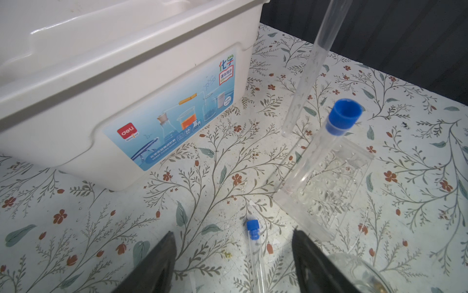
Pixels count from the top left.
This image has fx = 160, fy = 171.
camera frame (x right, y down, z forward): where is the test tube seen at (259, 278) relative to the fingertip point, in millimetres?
[29, 91, 96]
